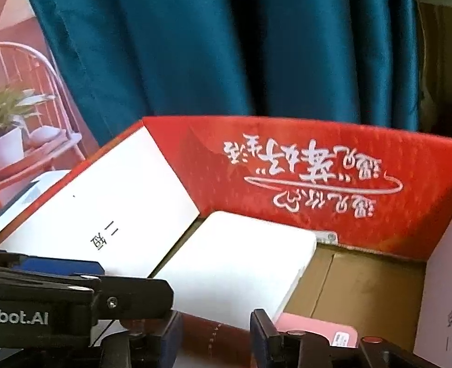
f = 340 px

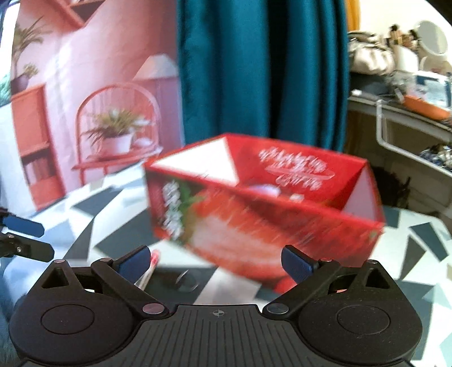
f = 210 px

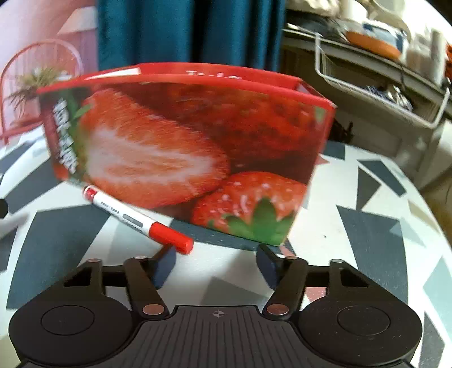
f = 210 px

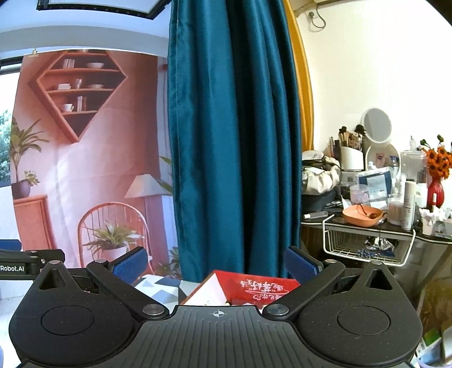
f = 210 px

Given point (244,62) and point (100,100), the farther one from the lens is point (100,100).
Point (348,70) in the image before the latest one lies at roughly 16.7 inches from the camera.
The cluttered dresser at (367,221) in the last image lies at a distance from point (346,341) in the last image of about 26.9 inches.
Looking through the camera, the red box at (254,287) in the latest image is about 23.5 inches away.
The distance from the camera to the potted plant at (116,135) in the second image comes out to 34.7 inches.
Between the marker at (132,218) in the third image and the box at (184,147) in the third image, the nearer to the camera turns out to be the box.
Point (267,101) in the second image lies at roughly 17.9 inches from the camera.
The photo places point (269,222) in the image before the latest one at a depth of 6.6 inches.
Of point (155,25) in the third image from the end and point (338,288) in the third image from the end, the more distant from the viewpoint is point (155,25) in the third image from the end.
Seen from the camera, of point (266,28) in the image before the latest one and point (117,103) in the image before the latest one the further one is point (266,28) in the image before the latest one.
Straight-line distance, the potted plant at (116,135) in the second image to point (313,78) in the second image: 33.4 inches.
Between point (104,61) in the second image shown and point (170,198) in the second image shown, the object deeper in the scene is point (104,61) in the second image shown.
